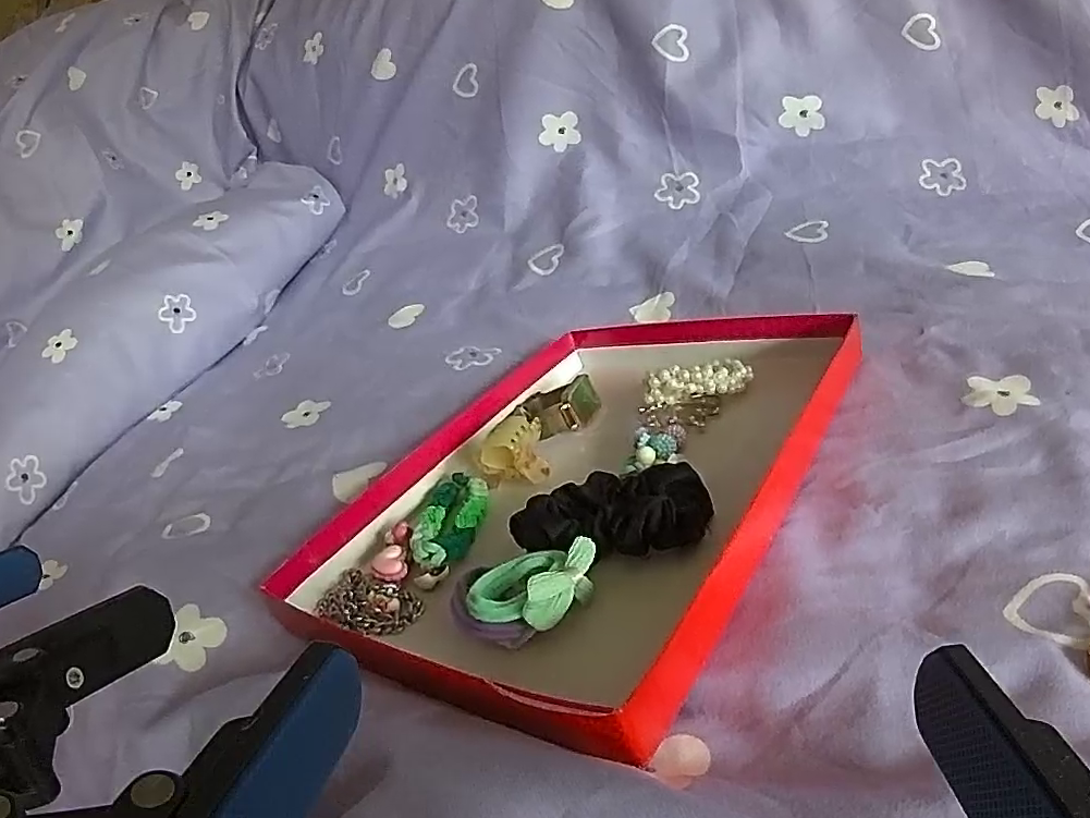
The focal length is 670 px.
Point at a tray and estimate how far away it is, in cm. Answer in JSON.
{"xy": [761, 535], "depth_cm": 24.6}
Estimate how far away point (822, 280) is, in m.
0.459
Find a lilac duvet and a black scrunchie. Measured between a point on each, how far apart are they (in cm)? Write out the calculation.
Lilac duvet: at (837, 230), depth ~ 50.3 cm
Black scrunchie: at (620, 513), depth ~ 27.2 cm
Offset across the image ~ 26.7 cm
Depth offset = 50.3 - 27.2 = 23.1 cm
Straight-line distance = sqrt(offset across the image**2 + depth offset**2) = sqrt(26.7**2 + 23.1**2) = 35.3 cm
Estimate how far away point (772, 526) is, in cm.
25.5
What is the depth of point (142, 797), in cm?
5.7
